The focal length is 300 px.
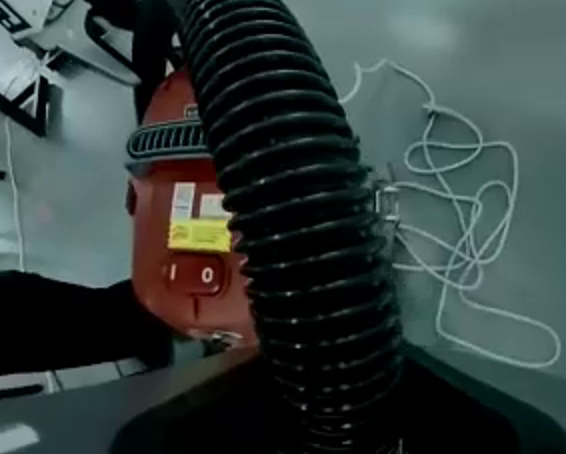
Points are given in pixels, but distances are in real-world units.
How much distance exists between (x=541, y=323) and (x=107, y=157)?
126.6 cm

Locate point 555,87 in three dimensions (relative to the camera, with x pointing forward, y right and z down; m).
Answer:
(0.522, 0.673, -0.347)

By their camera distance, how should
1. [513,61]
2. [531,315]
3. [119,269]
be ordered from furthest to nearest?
[119,269] → [513,61] → [531,315]

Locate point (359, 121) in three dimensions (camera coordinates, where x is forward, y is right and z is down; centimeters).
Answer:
(67.7, 17.6, -25.3)

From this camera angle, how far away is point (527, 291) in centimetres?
49.4

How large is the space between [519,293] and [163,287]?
63.1 centimetres

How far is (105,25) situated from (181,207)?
0.709 feet

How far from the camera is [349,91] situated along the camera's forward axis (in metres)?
0.705

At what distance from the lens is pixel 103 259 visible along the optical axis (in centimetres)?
86.6

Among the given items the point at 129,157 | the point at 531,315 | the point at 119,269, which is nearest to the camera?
the point at 129,157

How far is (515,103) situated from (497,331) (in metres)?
0.535

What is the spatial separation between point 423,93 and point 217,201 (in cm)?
62.4

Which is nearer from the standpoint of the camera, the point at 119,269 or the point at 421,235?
the point at 421,235

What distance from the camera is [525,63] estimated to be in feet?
1.830

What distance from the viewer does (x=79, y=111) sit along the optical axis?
41.40 inches

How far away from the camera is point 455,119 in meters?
0.597

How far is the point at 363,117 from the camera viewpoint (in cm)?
67.4

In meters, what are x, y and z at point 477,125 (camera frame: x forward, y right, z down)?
(0.579, 0.441, -0.232)

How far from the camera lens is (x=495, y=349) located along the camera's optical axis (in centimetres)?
50.4

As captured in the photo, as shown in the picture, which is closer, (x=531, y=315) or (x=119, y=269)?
(x=531, y=315)

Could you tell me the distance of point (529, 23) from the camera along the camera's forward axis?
56.8cm

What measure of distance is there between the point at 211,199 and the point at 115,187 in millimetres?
802
